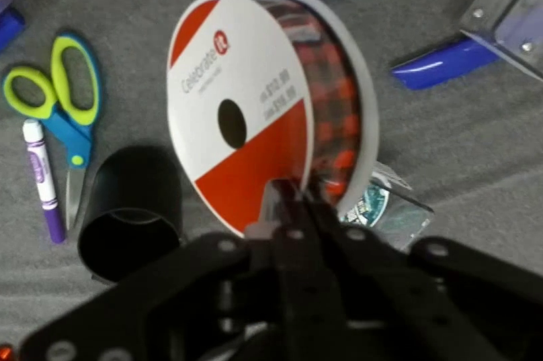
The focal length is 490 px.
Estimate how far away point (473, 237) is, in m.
0.548
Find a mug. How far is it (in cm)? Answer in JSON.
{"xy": [134, 186], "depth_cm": 41.2}
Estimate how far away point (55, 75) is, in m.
0.409
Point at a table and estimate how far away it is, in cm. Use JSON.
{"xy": [507, 186], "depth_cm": 51.2}
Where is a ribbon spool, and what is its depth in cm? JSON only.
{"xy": [239, 98], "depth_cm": 18.5}
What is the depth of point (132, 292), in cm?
10.1
